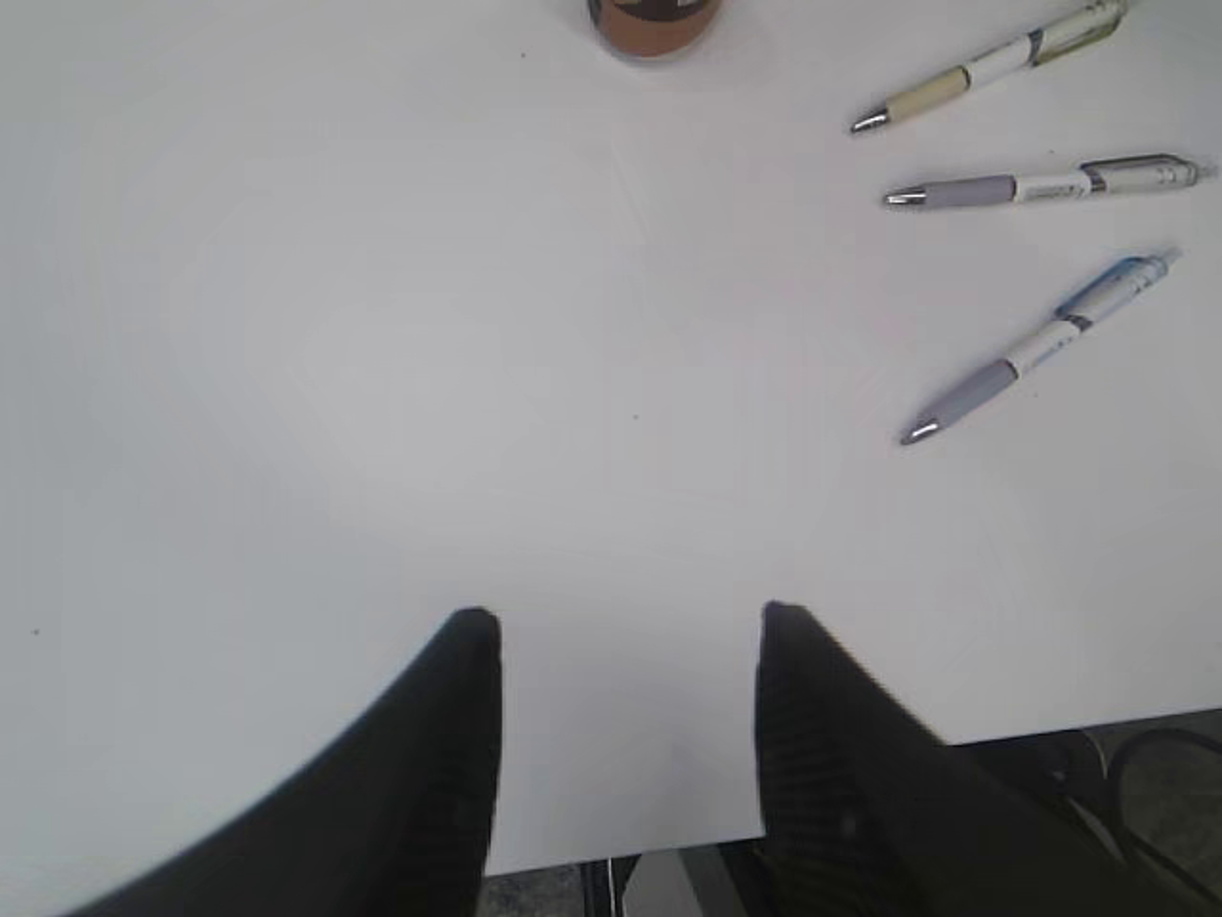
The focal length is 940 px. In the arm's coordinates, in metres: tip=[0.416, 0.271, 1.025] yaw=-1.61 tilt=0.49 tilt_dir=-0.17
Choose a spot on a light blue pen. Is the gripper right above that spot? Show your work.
Light blue pen: at (1135, 276)
Where the gripper would land: (574, 579)
Offset right in the image ≈ 0.236 m
Offset up in the image ≈ 0.131 m
Image right, in the arm's axes = (cos(yaw), sin(yaw)) = (cos(-1.61), sin(-1.61)) = (-0.039, -0.999)
Image up, in the arm's axes = (-sin(yaw), cos(yaw)) = (0.999, -0.039)
Move = offset right × image right + offset up × image up = 0.236 × (-0.039, -0.999) + 0.131 × (0.999, -0.039) = (0.122, -0.241) m
Goal = tip + move = (0.416, 0.271) + (0.122, -0.241) = (0.538, 0.030) m
Length of the move = √(0.122² + (-0.241)²) = 0.270 m
Lined up (within 0.02 m)? 0.270 ≥ 0.02, so no
